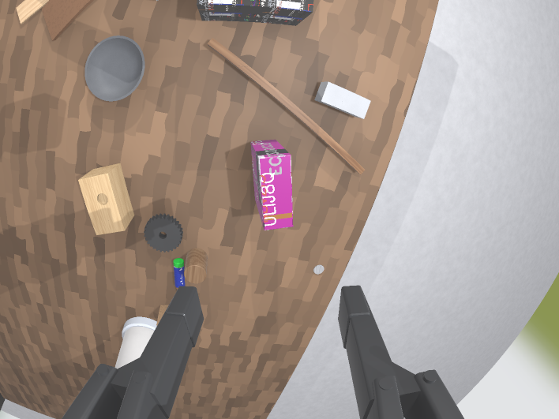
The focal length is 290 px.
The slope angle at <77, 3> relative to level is 23°.
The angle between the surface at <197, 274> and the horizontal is 0°.
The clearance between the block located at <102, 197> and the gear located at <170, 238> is 2 cm.
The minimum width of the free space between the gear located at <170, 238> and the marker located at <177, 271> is 2 cm.
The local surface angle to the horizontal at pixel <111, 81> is 2°.
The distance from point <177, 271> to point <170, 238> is 6 cm.
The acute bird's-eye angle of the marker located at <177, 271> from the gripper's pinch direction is 81°.
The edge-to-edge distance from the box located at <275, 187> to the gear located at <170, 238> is 12 cm.
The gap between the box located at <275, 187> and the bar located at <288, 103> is 4 cm.
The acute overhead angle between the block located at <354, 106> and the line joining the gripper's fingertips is 21°.
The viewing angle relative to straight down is 26°.
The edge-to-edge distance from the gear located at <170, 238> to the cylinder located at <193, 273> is 2 cm.
